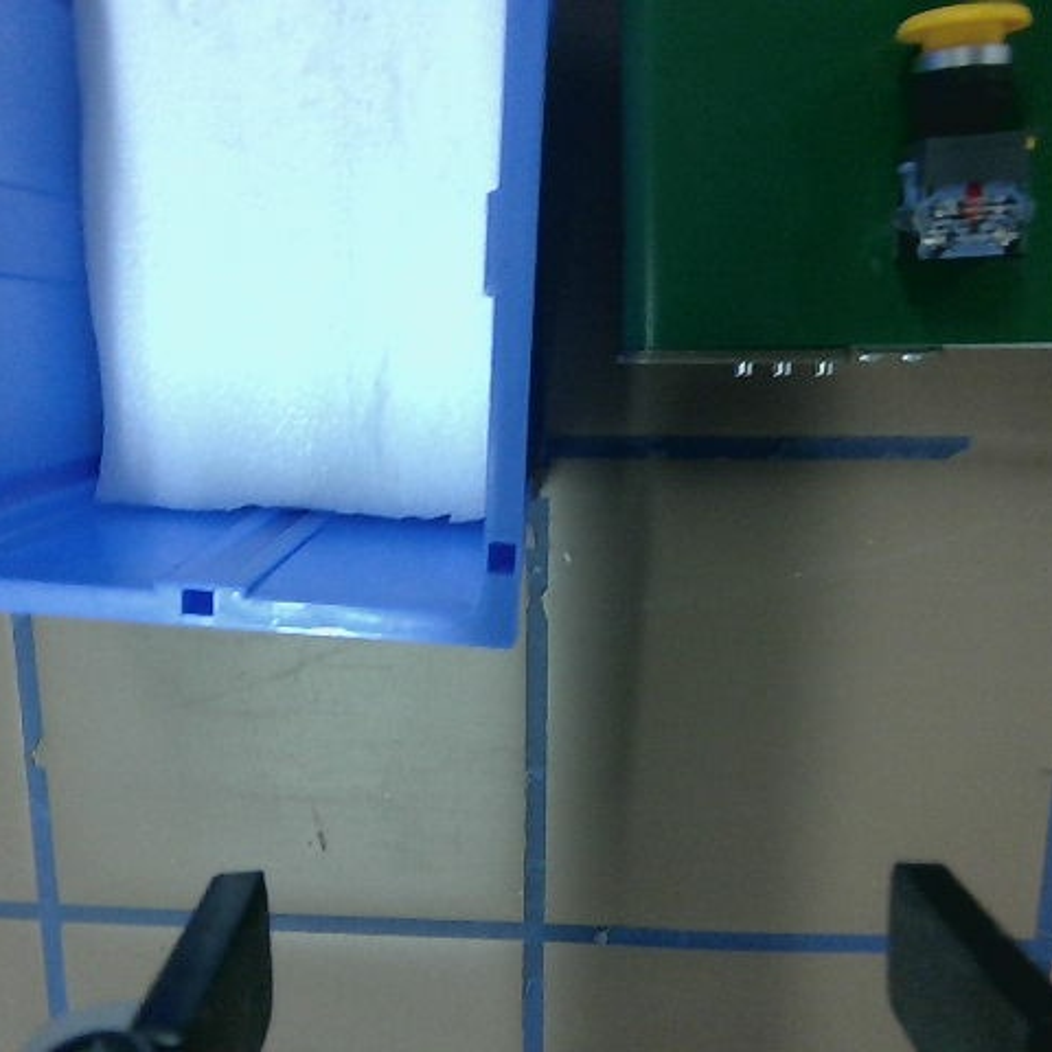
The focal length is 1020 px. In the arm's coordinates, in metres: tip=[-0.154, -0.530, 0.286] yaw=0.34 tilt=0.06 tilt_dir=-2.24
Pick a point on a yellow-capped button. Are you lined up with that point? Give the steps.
Yellow-capped button: pixel (928, 33)
Spot straight below the gripper: (559, 561)
Error right in the picture: about 0.121 m
Error up in the picture: about 0.189 m
Picture right, in the arm's axes = (cos(yaw), sin(yaw)) = (cos(0.34), sin(0.34)) = (0.943, 0.333)
Picture up, in the arm's axes = (-sin(yaw), cos(yaw)) = (-0.333, 0.943)
Move = error right * picture right + error up * picture up = 0.121 * (0.943, 0.333) + 0.189 * (-0.333, 0.943) = (0.051, 0.219) m
New position = tip + move = (-0.154, -0.530) + (0.051, 0.219) = (-0.103, -0.311) m
Length of the move = sqrt(0.051^2 + 0.219^2) = 0.225 m
Lined up (within 0.02 m)? 0.225 >= 0.02, so no
